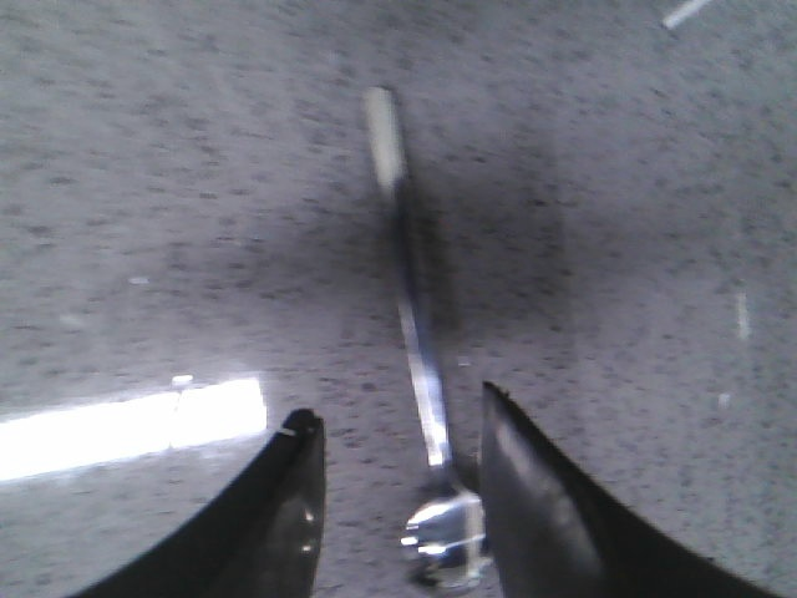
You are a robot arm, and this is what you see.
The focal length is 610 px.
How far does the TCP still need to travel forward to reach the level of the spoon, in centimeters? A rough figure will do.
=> about 8 cm
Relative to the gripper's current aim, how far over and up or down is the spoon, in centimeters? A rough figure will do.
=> 1 cm to the right and 10 cm down
